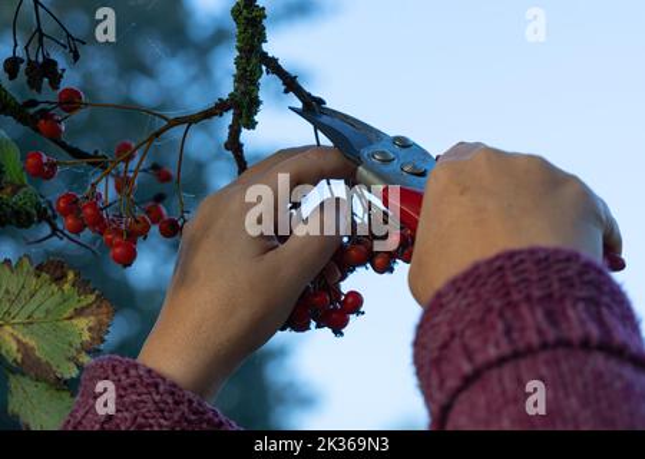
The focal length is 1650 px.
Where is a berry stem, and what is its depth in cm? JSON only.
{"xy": [179, 171], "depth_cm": 86.5}
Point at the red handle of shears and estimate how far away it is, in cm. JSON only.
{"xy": [414, 213], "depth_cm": 83.2}
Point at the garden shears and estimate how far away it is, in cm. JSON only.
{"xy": [389, 164], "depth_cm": 85.6}
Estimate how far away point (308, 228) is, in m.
0.859
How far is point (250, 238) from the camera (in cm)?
88.7
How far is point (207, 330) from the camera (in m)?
0.864
